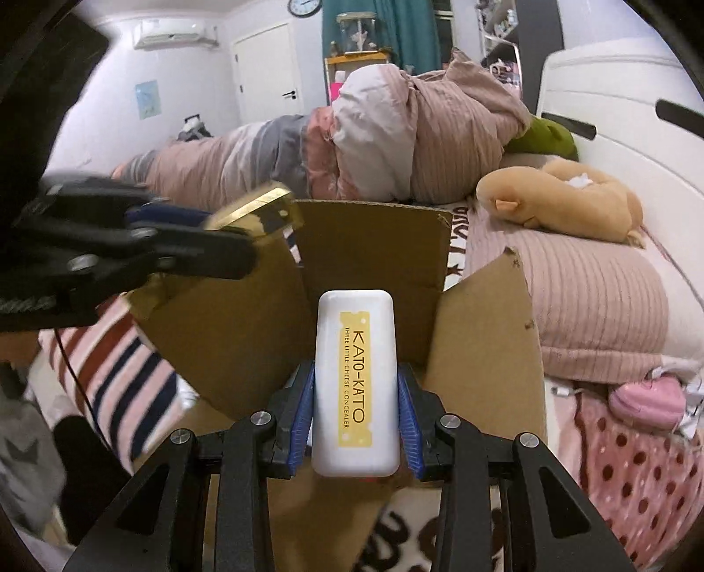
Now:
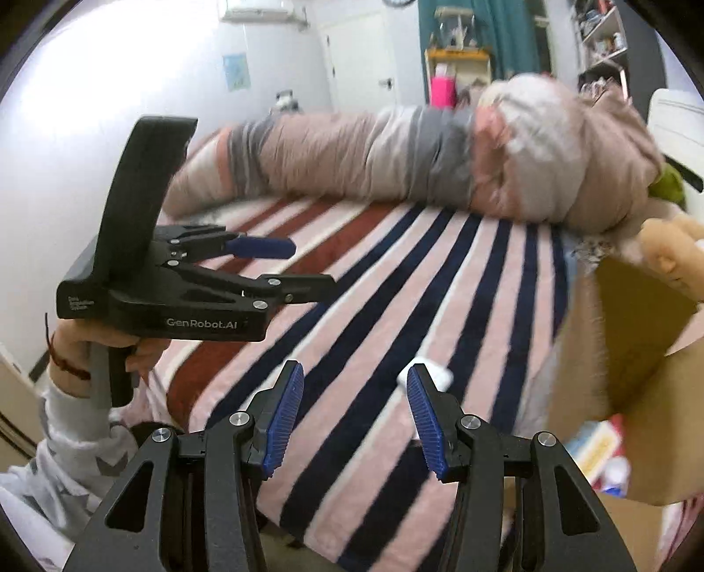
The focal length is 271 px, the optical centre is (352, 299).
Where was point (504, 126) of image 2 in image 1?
[333, 120]
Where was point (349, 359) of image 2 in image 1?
hidden
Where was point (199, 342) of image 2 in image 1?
[92, 347]
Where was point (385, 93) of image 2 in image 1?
[289, 104]
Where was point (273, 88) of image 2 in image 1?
[182, 112]
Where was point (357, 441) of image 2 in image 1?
[168, 400]
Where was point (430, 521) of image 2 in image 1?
hidden
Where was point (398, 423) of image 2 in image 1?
hidden
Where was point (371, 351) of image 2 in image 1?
hidden
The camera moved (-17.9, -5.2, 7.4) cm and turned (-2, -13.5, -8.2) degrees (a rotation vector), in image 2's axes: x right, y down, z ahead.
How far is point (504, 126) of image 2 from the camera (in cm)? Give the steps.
Match in image 1: (333, 120)
Lens distortion: too large to triangulate
Estimated depth ≈ 40.6 cm
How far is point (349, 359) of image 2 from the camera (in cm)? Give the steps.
Match in image 1: hidden, so can't triangulate
Estimated depth ≈ 31.6 cm
